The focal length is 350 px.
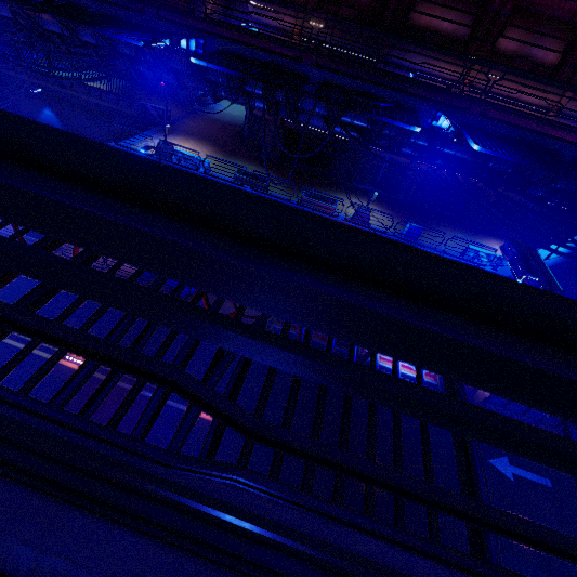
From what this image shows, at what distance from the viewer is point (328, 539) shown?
1.30 meters

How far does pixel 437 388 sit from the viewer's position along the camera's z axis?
64.0ft

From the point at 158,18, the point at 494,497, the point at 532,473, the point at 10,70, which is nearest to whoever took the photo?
the point at 158,18

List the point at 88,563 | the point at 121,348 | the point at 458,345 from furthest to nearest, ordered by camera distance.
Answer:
the point at 88,563 → the point at 121,348 → the point at 458,345

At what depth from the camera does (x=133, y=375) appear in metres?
0.63

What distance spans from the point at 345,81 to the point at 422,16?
44.5 feet

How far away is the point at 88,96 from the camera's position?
83.8 ft

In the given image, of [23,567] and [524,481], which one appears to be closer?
[23,567]

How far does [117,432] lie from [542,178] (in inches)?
578

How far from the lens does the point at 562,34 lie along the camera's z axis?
59.4 feet

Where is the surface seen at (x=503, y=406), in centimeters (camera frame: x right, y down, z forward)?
(1118, 607, 1894)

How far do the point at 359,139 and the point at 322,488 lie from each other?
45.4 feet

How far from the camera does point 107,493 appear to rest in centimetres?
115

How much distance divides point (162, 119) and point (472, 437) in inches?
1222

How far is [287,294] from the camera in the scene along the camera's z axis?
0.36 metres

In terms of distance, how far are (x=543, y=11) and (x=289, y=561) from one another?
1021 inches

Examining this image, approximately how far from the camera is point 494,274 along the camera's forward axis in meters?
0.38

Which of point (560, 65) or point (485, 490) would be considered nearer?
point (485, 490)

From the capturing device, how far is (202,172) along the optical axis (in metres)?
20.8

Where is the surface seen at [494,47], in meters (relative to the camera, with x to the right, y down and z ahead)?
(11.42, -13.48, 18.98)

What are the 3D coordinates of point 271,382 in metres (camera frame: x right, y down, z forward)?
(-0.11, 0.57, 2.17)

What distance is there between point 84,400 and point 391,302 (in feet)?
55.4

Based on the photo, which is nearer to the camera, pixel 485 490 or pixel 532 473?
pixel 485 490
